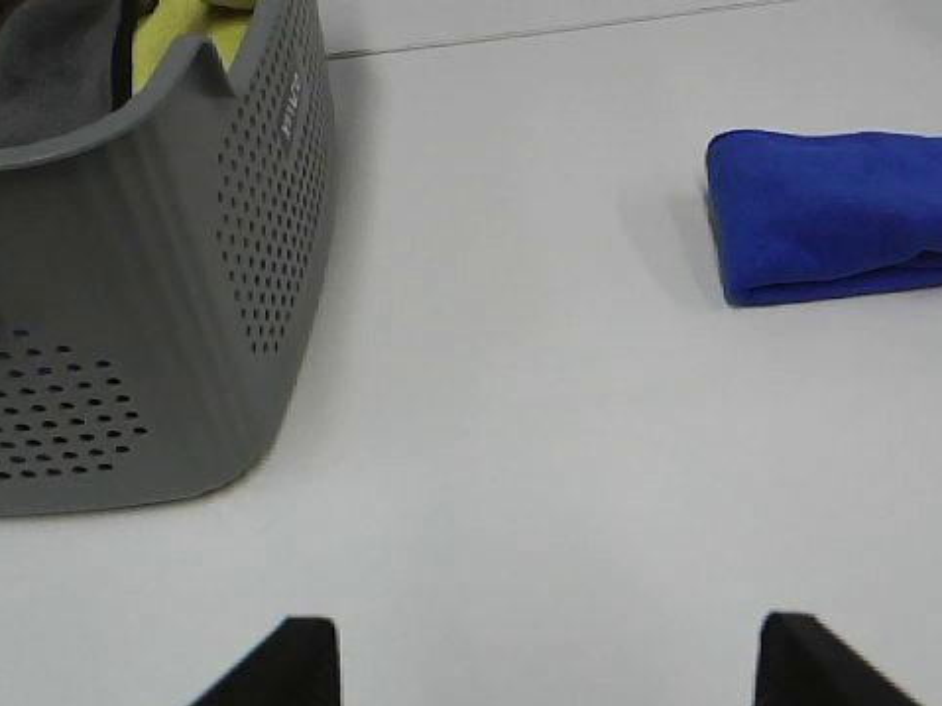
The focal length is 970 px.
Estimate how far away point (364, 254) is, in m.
0.547
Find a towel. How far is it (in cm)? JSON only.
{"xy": [874, 211], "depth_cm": 48.7}
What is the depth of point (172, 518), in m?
0.436
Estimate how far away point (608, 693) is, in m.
0.377
